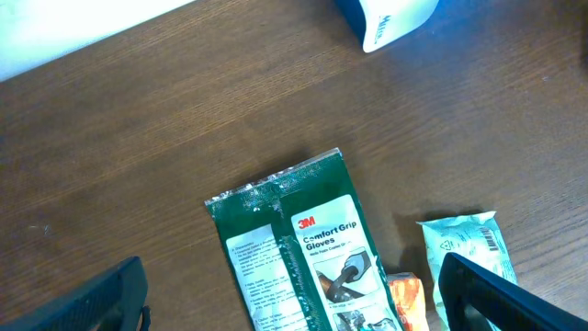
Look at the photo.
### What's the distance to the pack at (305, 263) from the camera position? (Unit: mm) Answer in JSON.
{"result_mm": 271}

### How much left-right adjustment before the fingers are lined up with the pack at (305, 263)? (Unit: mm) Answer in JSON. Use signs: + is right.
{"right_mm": 10}

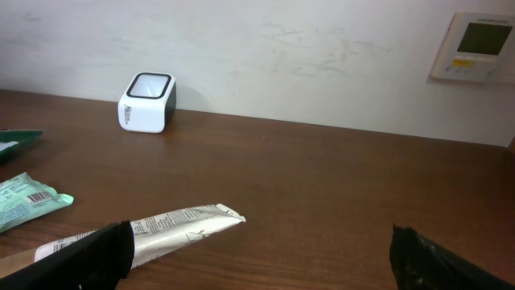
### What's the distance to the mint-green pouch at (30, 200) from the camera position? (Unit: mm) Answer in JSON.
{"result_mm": 300}

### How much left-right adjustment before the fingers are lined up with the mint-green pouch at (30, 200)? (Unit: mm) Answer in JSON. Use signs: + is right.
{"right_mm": -262}

